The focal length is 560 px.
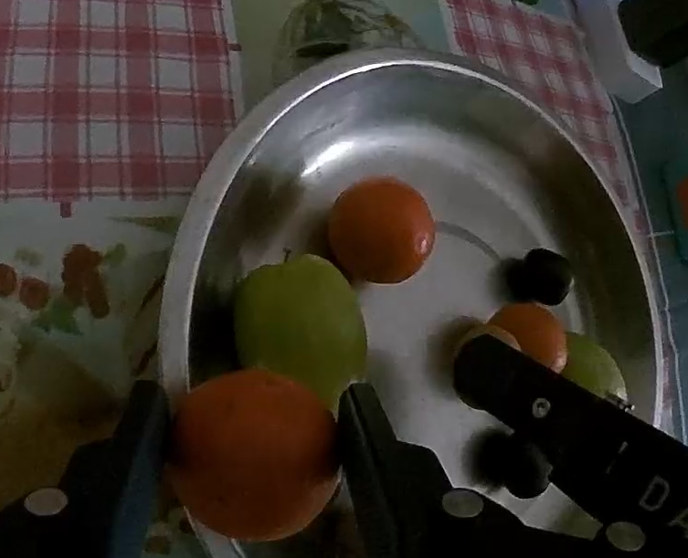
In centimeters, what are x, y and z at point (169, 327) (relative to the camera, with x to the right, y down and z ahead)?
(-4.4, 1.3, 13.8)

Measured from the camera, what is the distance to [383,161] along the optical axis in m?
0.22

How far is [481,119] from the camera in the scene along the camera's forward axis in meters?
0.23

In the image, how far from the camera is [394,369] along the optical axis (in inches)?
8.18

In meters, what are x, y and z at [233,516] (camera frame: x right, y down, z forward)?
(-0.021, 0.049, 0.107)

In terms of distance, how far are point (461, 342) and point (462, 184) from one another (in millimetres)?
69

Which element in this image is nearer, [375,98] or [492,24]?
[375,98]

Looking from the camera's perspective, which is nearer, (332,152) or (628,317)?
(332,152)

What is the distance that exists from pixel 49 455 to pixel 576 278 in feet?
0.79

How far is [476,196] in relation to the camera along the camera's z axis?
9.61 inches

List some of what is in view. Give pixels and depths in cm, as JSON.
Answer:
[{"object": "orange", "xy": [252, 455], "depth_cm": 10.5}]

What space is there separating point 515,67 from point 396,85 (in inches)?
4.74

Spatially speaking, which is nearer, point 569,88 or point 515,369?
point 515,369

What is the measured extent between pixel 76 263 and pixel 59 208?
0.02 metres

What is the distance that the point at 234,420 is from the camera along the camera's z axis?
0.11 meters

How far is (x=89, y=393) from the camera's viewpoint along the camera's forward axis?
154 millimetres

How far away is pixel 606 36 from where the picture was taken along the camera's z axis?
1.078 ft

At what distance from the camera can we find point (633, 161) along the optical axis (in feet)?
1.10
